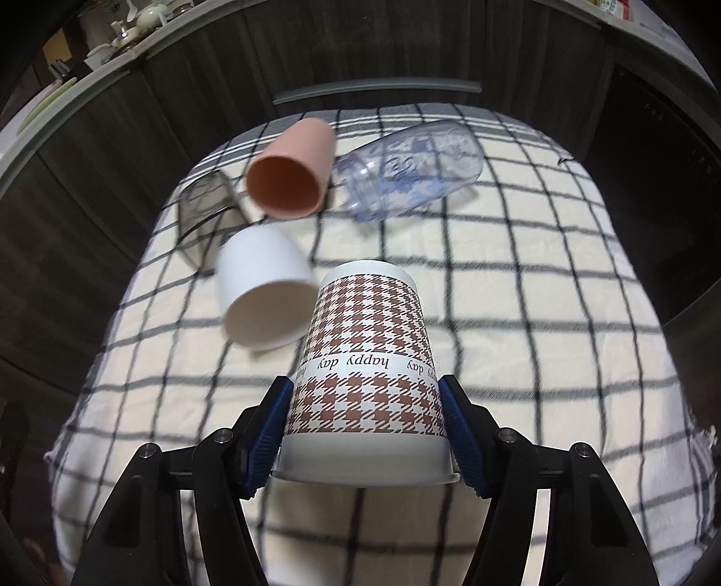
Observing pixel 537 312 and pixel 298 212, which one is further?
pixel 298 212

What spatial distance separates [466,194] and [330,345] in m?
0.222

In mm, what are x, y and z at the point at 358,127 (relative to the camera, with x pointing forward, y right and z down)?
(323, -9, -252)

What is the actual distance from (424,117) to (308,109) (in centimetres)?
50.7

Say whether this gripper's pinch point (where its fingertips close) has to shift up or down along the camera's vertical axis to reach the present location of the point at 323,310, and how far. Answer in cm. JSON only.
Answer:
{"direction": "up", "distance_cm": 3.6}

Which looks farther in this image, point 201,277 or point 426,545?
point 201,277

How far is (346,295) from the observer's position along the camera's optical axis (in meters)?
0.113

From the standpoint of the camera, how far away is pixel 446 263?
21.0 cm

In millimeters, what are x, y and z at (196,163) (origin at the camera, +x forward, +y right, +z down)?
(773, -614, -536)

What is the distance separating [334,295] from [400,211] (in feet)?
0.451

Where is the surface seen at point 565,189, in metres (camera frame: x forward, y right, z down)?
(0.237, 0.233, -0.139)

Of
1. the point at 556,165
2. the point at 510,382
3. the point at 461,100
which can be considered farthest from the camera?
the point at 461,100

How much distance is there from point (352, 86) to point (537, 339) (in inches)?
29.95

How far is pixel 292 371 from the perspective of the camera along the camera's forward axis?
183 mm

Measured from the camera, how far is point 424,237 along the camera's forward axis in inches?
8.80

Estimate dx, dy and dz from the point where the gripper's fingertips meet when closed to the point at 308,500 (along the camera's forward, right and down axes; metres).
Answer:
(0.012, -0.036, 0.081)

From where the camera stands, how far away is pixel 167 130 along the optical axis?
59.9 cm

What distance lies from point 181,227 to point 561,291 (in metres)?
0.321

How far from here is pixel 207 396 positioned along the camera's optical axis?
0.179m

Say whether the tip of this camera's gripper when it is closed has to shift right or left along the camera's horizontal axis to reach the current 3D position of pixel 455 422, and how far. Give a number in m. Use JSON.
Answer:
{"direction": "right", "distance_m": 0.029}

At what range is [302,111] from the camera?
2.119 ft

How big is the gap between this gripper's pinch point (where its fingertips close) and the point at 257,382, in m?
0.093

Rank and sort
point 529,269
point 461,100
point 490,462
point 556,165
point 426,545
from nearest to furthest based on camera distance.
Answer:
point 490,462 → point 426,545 → point 529,269 → point 556,165 → point 461,100

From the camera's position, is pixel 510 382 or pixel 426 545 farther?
pixel 510 382

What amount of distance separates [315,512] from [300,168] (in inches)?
11.00

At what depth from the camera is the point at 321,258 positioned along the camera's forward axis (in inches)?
8.83

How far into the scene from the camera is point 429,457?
7.4 cm
